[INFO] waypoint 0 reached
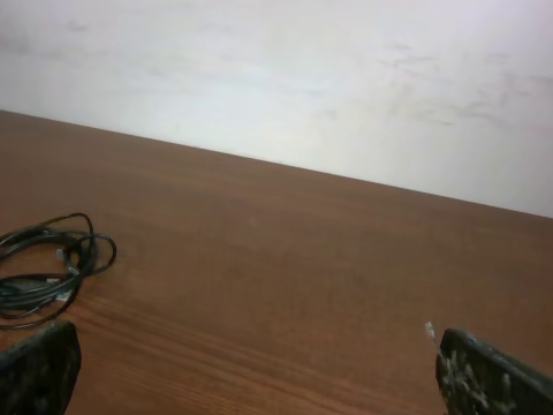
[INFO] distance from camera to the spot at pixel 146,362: 28.0cm
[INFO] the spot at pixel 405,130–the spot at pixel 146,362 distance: 48.3cm
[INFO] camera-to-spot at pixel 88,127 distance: 70.9cm
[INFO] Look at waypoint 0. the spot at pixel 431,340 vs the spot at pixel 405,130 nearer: The spot at pixel 431,340
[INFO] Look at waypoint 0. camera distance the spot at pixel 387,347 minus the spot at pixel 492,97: -21.2cm
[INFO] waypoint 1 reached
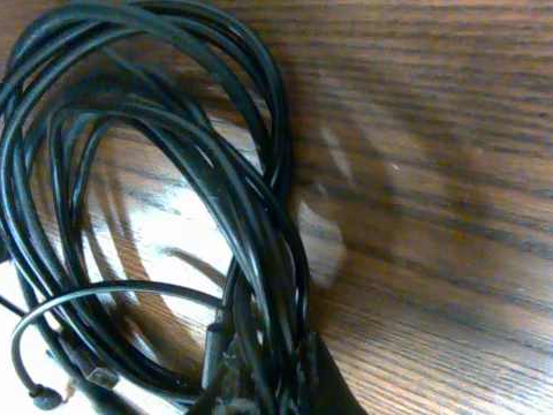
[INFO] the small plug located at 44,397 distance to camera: 18.7cm
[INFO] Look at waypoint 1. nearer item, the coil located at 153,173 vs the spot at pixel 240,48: The spot at pixel 240,48
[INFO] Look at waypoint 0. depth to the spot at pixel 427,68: 53.7cm
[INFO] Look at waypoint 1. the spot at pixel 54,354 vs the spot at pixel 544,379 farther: The spot at pixel 54,354
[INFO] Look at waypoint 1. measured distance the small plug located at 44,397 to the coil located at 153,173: 14.9cm
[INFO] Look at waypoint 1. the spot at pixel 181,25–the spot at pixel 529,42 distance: 7.3cm
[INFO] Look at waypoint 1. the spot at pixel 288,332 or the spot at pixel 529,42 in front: The spot at pixel 529,42
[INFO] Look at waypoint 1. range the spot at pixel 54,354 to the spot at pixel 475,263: 15.4cm
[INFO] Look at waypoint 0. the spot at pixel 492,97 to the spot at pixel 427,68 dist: 9.9cm
